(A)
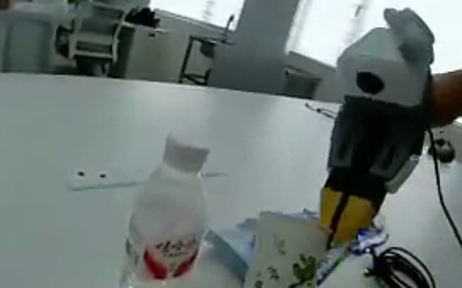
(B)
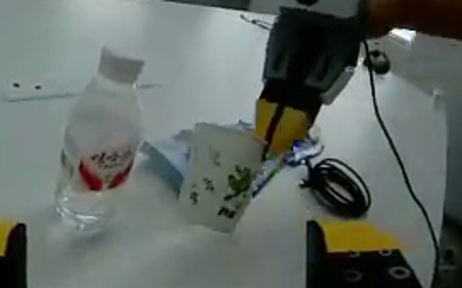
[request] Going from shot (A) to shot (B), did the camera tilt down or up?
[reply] down
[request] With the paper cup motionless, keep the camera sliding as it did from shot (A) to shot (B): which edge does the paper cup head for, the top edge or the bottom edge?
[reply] the top edge
